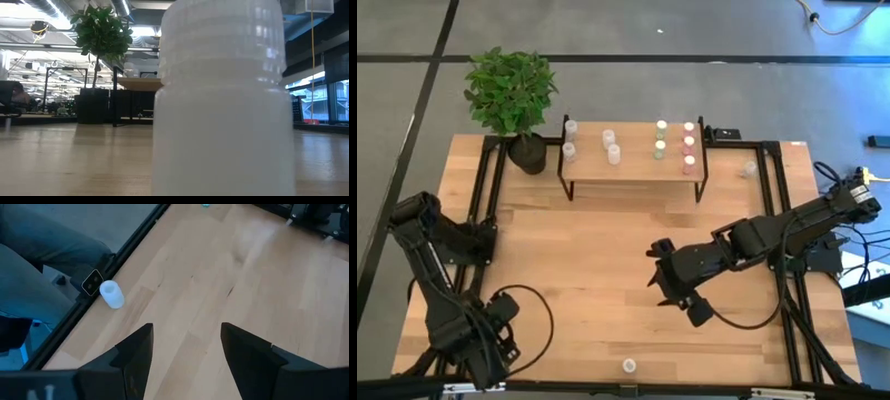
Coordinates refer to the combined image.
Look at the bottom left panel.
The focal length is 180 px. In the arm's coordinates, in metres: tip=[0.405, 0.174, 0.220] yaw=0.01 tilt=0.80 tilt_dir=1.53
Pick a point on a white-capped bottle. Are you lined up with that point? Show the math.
White-capped bottle: pixel (111, 293)
Spot straight below the gripper: (174, 365)
Gap right in the picture ≈ -0.109 m
Gap up in the picture ≈ 0.107 m
Picture right, in the arm's axes = (cos(yaw), sin(yaw)) = (cos(0.01), sin(0.01)) = (1.000, 0.010)
Picture up, in the arm's axes = (-sin(yaw), cos(yaw)) = (-0.010, 1.000)
Move = gap right × picture right + gap up × picture up = -0.109 × (1.000, 0.010) + 0.107 × (-0.010, 1.000) = (-0.110, 0.106) m
Target = tip + move = (0.405, 0.174) + (-0.110, 0.106) = (0.295, 0.280) m
Distance to move = √((-0.110)² + 0.106²) = 0.153 m
Lined up (within 0.02 m)? 0.153 ≥ 0.02, so no
